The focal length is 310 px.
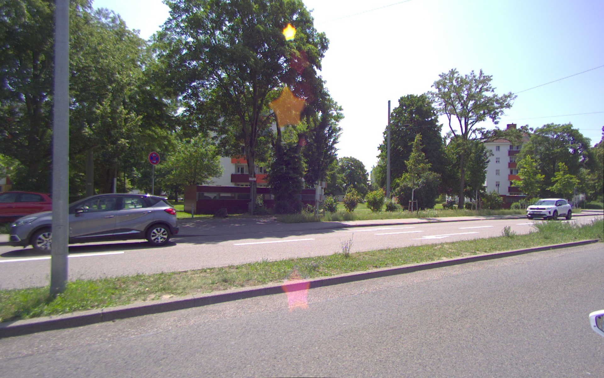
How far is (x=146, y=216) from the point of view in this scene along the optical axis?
9.18 metres

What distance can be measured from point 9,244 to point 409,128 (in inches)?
1344

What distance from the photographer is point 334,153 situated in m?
19.4

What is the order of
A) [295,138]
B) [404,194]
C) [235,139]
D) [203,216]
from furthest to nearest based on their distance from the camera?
[404,194] > [295,138] > [235,139] > [203,216]

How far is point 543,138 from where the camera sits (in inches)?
1961

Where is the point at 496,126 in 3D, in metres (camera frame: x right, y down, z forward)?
(22.40, -7.27, 36.01)

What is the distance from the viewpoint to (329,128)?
63.4 ft

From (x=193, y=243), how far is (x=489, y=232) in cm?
1127

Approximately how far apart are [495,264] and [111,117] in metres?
15.2

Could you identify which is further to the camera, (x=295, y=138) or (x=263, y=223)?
(x=295, y=138)

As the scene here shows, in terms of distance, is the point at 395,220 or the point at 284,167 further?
the point at 284,167

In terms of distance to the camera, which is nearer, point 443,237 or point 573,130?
point 443,237

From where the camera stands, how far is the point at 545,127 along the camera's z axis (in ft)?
165

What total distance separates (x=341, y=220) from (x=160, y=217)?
10.4 m

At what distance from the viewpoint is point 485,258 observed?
7192 mm

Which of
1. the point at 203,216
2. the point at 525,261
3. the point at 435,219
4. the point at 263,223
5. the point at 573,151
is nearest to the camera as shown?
the point at 525,261

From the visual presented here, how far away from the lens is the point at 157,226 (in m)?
9.35

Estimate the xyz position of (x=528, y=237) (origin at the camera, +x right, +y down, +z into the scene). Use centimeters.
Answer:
(724, 144, 997)

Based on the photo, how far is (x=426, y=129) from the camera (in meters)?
40.2

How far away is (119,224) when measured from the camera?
28.9 ft

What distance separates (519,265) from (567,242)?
5003 mm

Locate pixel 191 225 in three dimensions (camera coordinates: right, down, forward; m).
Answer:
(-3.60, 1.04, 9.86)

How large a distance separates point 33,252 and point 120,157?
6.72m
